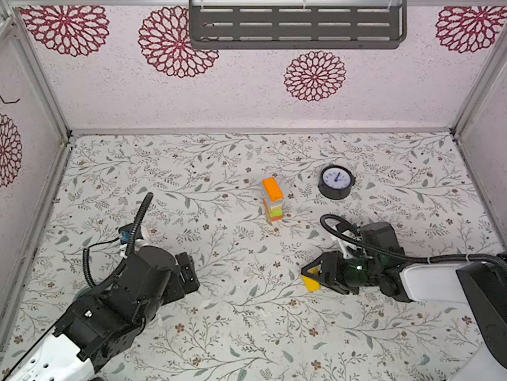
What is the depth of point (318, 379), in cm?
81.4
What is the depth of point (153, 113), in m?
1.238
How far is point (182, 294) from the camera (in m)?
0.695
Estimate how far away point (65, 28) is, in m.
1.024
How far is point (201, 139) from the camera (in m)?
1.225
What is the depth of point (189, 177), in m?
1.133
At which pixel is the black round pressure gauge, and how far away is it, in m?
(336, 181), 1.093 m
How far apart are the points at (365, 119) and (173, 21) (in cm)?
63.4
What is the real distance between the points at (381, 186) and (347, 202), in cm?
11.4
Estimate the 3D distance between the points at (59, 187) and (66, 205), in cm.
7.4
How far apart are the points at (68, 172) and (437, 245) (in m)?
0.979
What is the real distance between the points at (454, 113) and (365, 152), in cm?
30.9
